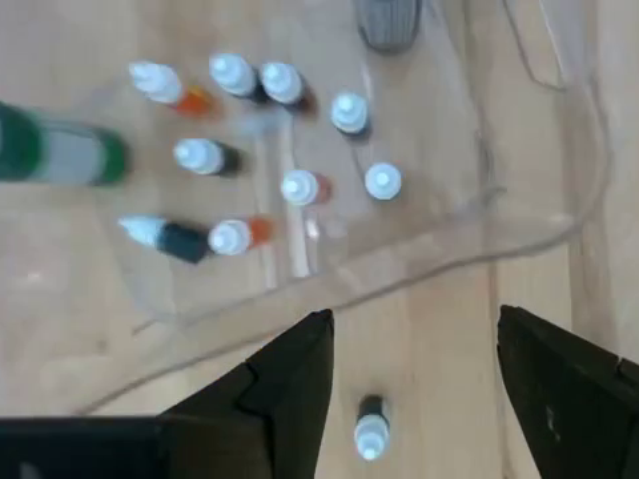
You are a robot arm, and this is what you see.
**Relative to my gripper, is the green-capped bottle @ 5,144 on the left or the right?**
Pretty sure it's left.

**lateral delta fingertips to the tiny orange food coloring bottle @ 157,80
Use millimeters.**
It's 113 mm left.

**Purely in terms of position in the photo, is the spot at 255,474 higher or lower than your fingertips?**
The spot at 255,474 is lower in the photo.

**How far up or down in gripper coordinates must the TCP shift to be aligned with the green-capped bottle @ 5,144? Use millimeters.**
Go 35 mm up.

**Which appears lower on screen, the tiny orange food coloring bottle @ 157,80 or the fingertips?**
The fingertips are lower in the photo.

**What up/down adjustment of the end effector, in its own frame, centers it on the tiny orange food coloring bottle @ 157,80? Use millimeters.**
The gripper should go 59 mm up.

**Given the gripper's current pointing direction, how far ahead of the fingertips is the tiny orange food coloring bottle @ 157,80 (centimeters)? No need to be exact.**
12 cm.

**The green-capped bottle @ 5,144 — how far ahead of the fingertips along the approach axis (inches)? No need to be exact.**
3 in along the approach axis.

